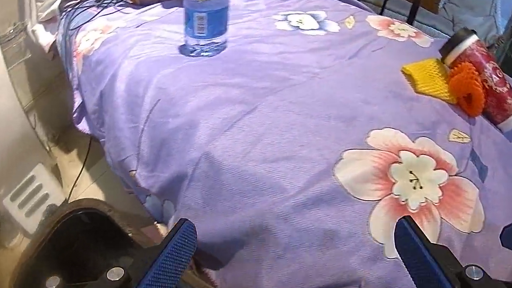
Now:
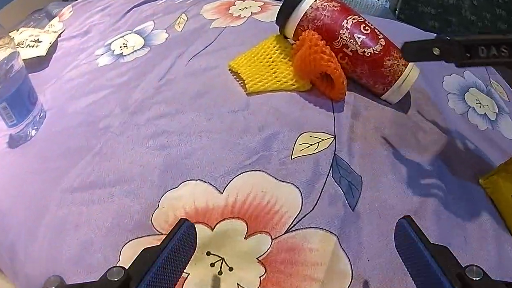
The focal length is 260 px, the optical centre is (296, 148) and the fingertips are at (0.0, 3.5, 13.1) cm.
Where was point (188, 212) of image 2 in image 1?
[394, 145]
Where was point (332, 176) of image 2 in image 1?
[471, 160]
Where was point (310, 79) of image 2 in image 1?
[457, 97]
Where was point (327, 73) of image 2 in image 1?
[472, 96]
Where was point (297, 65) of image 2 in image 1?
[453, 84]
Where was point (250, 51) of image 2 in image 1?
[418, 63]
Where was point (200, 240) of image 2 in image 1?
[407, 162]
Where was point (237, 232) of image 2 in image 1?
[430, 164]
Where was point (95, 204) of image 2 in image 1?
[313, 118]
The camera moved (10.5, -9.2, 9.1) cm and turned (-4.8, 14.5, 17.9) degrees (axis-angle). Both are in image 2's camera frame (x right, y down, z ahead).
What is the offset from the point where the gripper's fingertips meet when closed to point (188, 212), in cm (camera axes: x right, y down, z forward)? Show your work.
In image 1: (394, 145)
Lens distortion: too large to triangulate
Depth by eye ≈ 17.4 cm
Right of the camera ≈ -7.9 cm
Down from the camera ≈ 4.7 cm
Offset = (right, down, depth) - fingertips = (-7.9, 4.7, 17.4) - (0.0, 3.5, 13.1) = (-7.9, 1.2, 4.3) cm
If I closed now, would that point be between the fingertips? no
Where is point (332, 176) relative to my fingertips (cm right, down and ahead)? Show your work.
In image 1: (471, 160)
Lens distortion: too large to triangulate
Depth by eye ≈ 22.7 cm
Right of the camera = (x - centre x) * depth / focal length = (332 - 296) * 22.7 / 260 = 3.1 cm
Down from the camera = (y - centre y) * depth / focal length = (176 - 148) * 22.7 / 260 = 2.4 cm
Offset = (right, down, depth) - fingertips = (3.1, 2.4, 22.7) - (0.0, 3.5, 13.1) = (3.1, -1.1, 9.6) cm
If I closed now, would that point be between the fingertips? no
